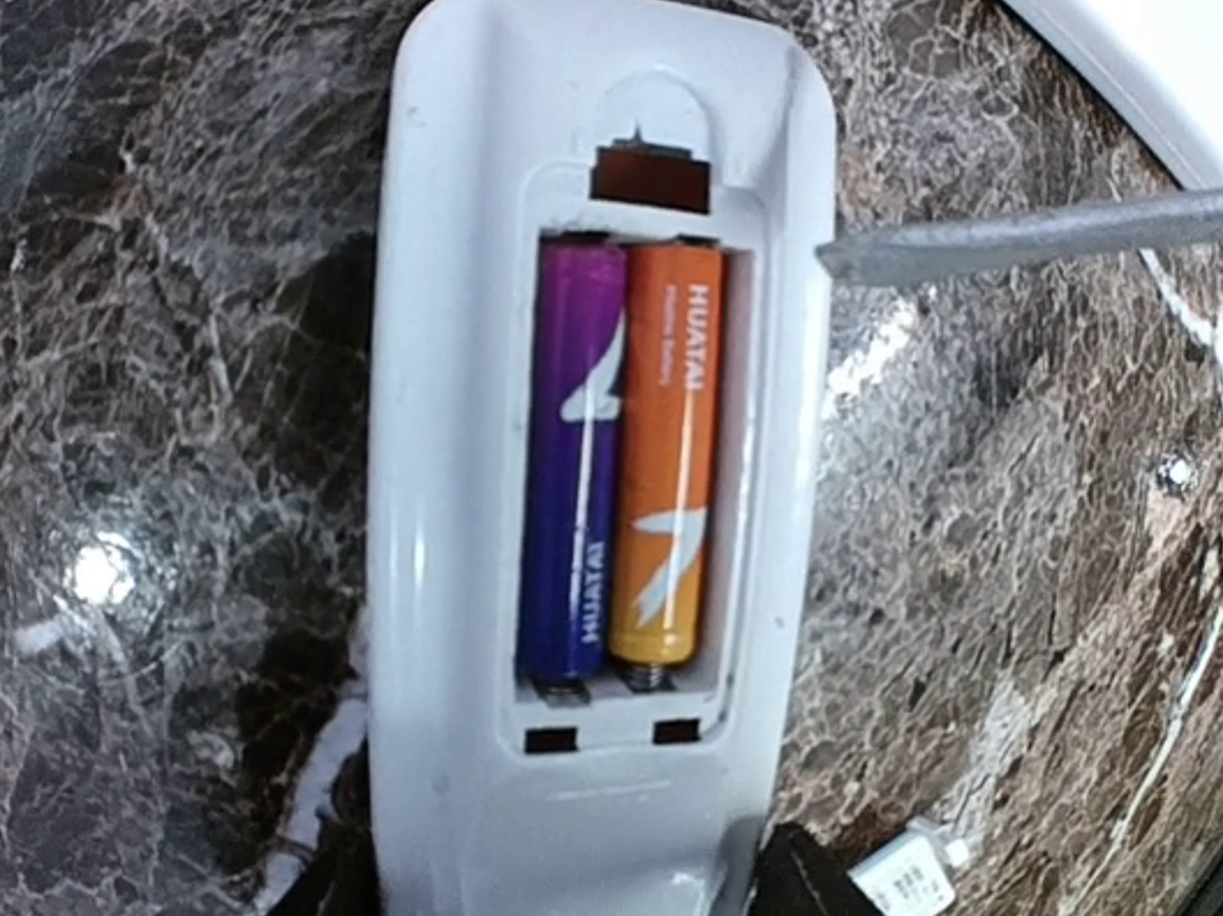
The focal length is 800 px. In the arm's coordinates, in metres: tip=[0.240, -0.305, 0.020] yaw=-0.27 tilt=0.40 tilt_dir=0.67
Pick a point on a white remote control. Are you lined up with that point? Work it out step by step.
White remote control: pixel (595, 792)
Spot straight below the gripper: (570, 868)
Gap right in the picture ≈ -0.001 m
Gap up in the picture ≈ 0.019 m
Picture right, in the arm's axes = (cos(yaw), sin(yaw)) = (cos(-0.27), sin(-0.27)) = (0.964, -0.267)
Picture up, in the arm's axes = (-sin(yaw), cos(yaw)) = (0.267, 0.964)
Move = gap right * picture right + gap up * picture up = -0.001 * (0.964, -0.267) + 0.019 * (0.267, 0.964) = (0.004, 0.019) m
Goal = tip + move = (0.240, -0.305) + (0.004, 0.019) = (0.244, -0.286) m
Distance to move = sqrt(0.004^2 + 0.019^2) = 0.019 m
Lined up (within 0.02 m)? 0.019 < 0.02, so yes
